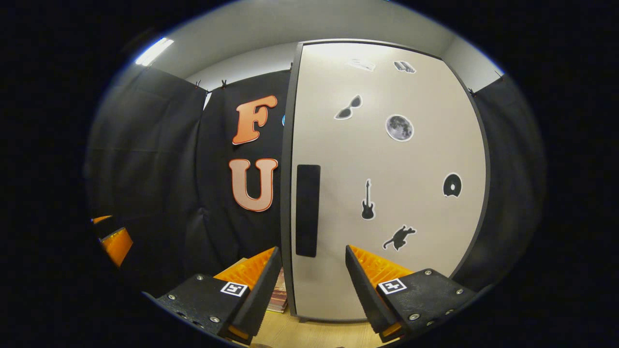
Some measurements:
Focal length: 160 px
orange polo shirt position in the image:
No orange polo shirt in view
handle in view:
True
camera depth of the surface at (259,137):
79.2 centimetres
